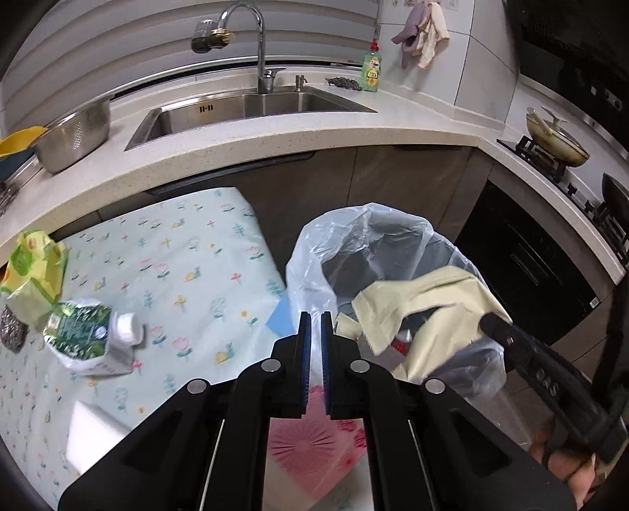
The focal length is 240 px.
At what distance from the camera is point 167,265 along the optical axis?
0.237 m

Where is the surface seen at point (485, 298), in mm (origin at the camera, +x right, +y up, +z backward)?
(147, -37, -170)

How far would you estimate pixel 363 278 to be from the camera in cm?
36.8

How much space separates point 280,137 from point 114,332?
348 millimetres

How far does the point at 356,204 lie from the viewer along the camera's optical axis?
578mm

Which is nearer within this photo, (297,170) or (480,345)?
(480,345)

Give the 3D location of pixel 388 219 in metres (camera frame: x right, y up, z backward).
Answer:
(0.089, 0.044, -0.285)

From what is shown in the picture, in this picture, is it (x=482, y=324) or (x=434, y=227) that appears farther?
(x=434, y=227)

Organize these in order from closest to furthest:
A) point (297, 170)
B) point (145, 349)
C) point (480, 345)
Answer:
1. point (145, 349)
2. point (480, 345)
3. point (297, 170)

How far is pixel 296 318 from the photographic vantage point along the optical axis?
7.52 inches

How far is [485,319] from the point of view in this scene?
165 millimetres

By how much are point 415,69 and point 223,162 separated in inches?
34.46

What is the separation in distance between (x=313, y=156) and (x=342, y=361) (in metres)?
0.404

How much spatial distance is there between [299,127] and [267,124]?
0.190 ft

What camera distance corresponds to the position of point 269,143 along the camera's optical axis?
35.1 centimetres

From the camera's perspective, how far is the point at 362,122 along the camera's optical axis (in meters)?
0.429

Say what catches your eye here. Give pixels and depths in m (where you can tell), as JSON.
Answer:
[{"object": "blue scrap", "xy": [281, 318], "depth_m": 0.202}, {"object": "pink-patterned paper cup", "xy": [310, 440], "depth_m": 0.139}, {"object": "squashed green milk carton", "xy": [78, 333]}, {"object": "yellow-green wrapper", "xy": [31, 271]}, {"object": "flowered tablecloth", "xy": [189, 267], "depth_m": 0.238}, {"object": "steel scourer", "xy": [11, 333]}]

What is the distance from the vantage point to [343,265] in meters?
0.327
